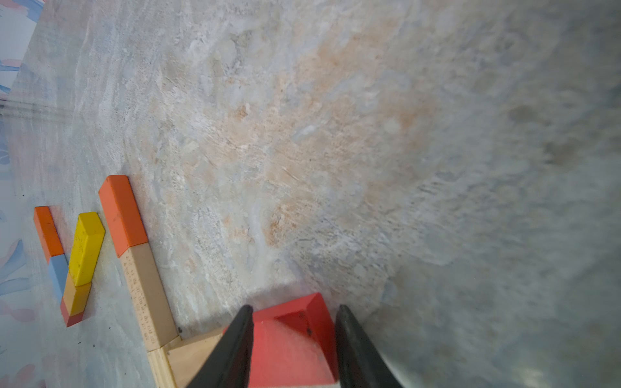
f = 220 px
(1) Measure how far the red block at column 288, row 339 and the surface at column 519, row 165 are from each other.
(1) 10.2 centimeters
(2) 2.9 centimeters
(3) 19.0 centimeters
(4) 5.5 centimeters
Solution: (1)
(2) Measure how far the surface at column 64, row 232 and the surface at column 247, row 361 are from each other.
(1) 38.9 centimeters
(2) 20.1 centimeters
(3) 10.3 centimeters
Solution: (1)
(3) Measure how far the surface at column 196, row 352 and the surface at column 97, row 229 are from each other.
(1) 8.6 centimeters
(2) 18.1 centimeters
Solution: (2)
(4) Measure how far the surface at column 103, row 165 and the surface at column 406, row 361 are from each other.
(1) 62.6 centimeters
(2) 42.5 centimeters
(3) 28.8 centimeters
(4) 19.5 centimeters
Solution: (3)
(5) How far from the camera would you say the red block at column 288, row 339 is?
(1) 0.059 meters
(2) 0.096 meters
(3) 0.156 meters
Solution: (2)
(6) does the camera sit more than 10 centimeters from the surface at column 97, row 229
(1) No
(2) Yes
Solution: (2)
